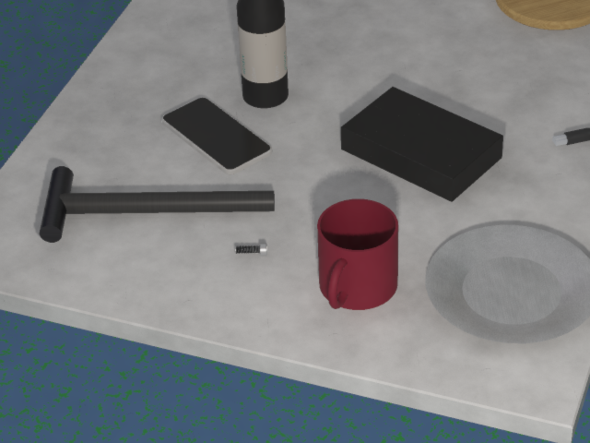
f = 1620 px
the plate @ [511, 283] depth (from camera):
1.8 m
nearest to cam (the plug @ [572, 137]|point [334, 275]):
point [334, 275]
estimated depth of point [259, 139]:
2.0 m
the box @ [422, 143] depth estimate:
2.0 m
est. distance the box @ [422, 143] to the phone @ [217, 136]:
0.3 m
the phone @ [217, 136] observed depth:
2.0 m
